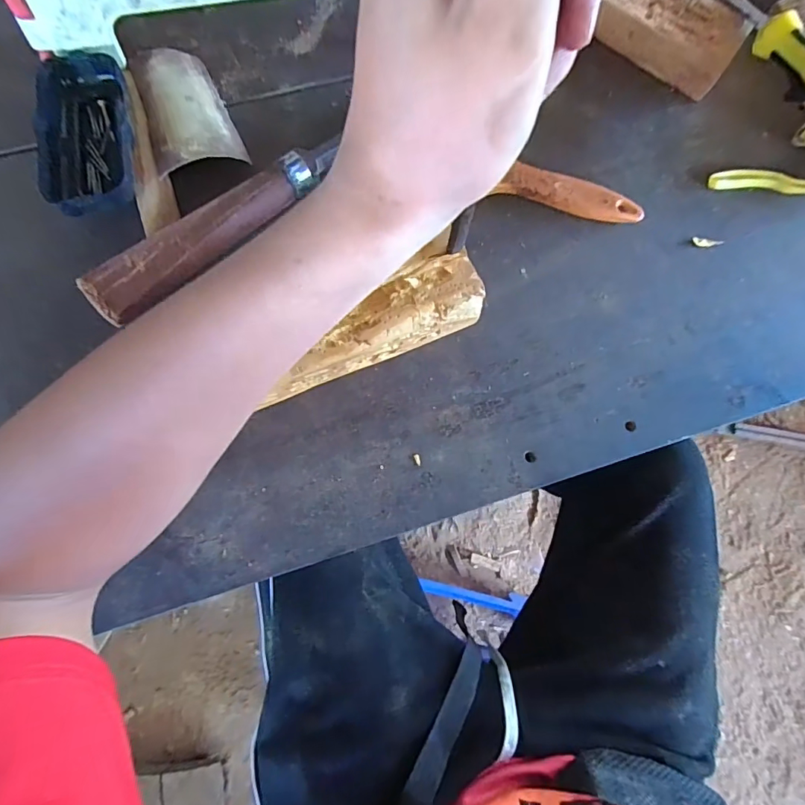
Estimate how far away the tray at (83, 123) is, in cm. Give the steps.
Edges: (77, 51), (88, 212)
Real size ≈ 10.6 cm
Size in the image = sqrt((88 - 77)^2 + (212 - 51)^2) = 161 px
Focal length ≈ 470 px
Depth = focal length * real size / size in the image = 470 * 10.6 / 161 = 30.9 cm
